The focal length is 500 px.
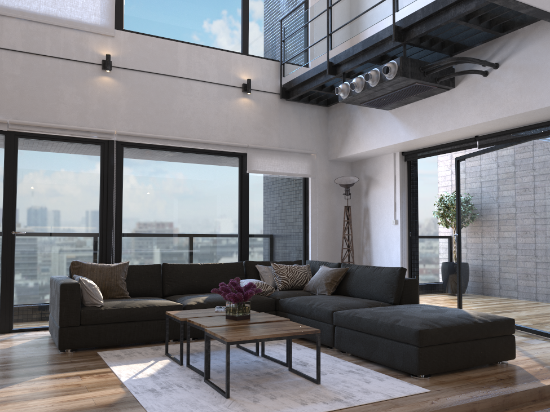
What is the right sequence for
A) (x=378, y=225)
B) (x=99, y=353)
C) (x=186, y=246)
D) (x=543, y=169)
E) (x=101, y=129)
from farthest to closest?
1. (x=378, y=225)
2. (x=186, y=246)
3. (x=101, y=129)
4. (x=543, y=169)
5. (x=99, y=353)

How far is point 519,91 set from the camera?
4387 millimetres

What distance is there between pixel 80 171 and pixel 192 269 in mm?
1626

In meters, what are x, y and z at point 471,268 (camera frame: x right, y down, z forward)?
(2.45, 0.78, 6.18)

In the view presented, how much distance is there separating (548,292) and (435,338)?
2.23 meters

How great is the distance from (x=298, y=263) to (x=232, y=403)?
130 inches

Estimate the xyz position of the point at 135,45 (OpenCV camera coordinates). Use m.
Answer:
(-1.59, -1.84, 5.77)

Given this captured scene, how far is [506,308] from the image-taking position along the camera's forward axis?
5.52 m

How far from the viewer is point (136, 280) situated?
5.10m

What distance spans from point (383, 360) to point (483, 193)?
319 cm

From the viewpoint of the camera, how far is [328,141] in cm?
697

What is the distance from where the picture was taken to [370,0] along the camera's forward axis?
5081mm

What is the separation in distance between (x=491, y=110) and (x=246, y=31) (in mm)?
3325

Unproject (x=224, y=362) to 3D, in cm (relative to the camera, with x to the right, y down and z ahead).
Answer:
(-38, 119, 380)

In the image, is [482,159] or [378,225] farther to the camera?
[378,225]

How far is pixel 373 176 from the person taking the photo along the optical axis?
6695 mm

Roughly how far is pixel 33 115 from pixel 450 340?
452 cm

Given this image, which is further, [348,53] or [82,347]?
[348,53]

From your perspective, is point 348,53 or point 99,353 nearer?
point 99,353

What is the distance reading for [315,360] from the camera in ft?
12.6

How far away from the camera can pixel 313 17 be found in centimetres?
603

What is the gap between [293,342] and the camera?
4540mm

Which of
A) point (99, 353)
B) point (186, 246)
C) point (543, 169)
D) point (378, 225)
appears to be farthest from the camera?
point (378, 225)
